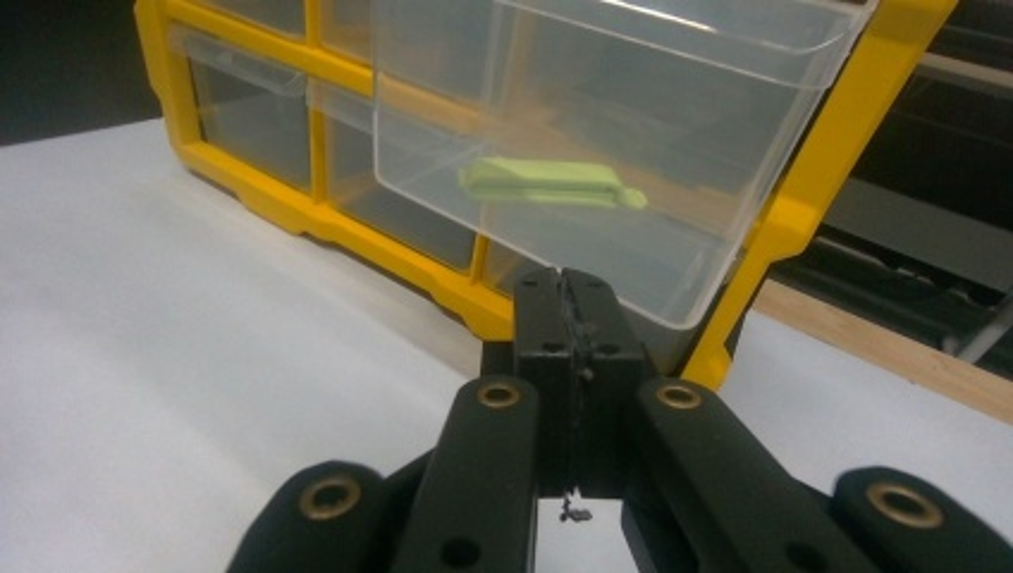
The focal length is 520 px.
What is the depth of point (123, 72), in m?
0.412
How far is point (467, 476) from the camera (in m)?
0.057
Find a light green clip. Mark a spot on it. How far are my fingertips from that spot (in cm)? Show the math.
Where the fingertips would meet: at (546, 316), depth: about 11.2 cm
Light green clip: at (553, 182), depth: about 14.1 cm
Ahead = object depth - fingertip depth = 14.1 - 11.2 = 2.9 cm
Right of the fingertips: about 0.4 cm
Down from the fingertips: about -3.4 cm
Total distance = sqrt(ahead^2 + right^2 + down^2) = sqrt(2.9^2 + 0.4^2 + (-3.4)^2) = 4.5 cm
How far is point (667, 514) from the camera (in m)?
0.067
